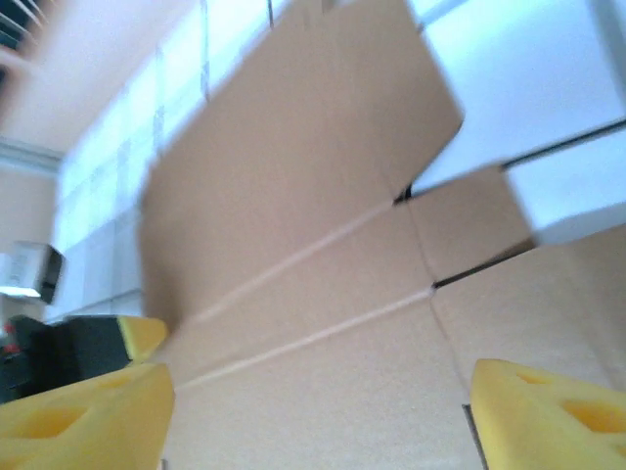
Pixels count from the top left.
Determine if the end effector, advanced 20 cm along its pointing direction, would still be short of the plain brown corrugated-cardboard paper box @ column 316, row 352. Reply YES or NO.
NO
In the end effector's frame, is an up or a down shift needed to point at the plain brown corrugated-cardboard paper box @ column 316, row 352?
down
